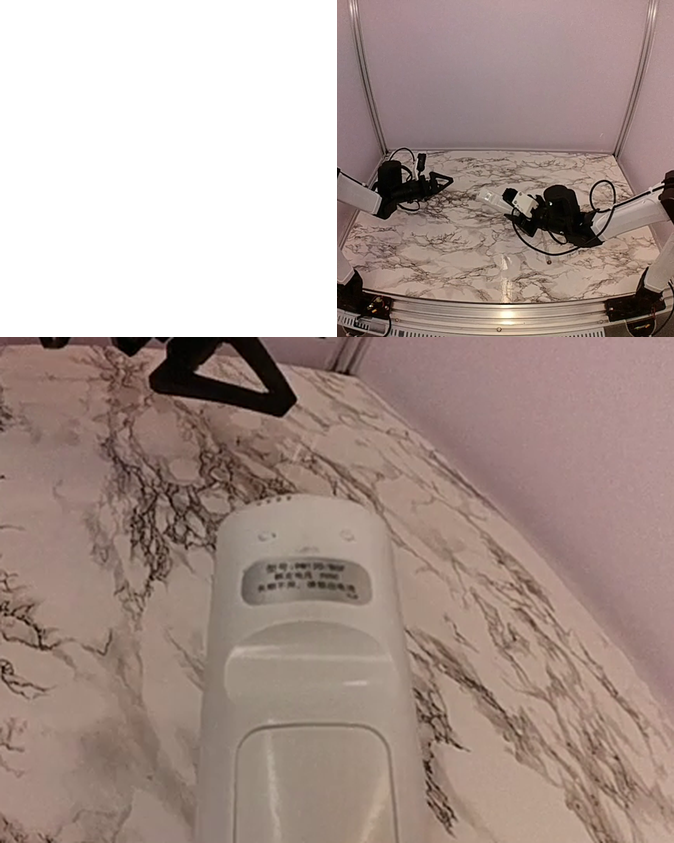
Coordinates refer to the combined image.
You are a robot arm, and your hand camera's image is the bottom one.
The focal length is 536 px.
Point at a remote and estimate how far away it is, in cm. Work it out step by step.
Pixel: (305, 763)
Edges: (198, 769), (422, 766)
Size in pixels = sqrt((422 - 198)**2 + (769 - 766)**2) = 224 px
True size ~ 4.2 cm
Depth = focal length * true size / size in pixels = 536 * 4.2 / 224 = 10.1 cm
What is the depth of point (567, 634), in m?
0.43
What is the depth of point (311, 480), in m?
0.42
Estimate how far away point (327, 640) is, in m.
0.10
